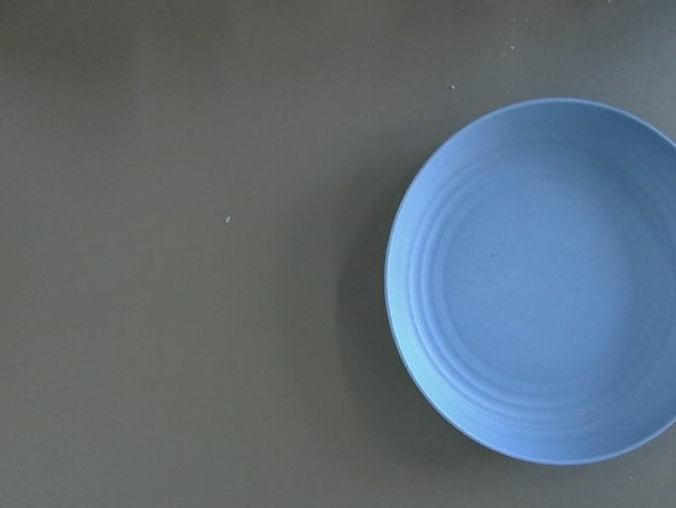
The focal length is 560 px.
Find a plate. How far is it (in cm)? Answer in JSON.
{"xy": [529, 272], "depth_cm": 36.7}
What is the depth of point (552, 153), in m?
0.365
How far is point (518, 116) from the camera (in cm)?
34.8
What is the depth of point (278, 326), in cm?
35.9
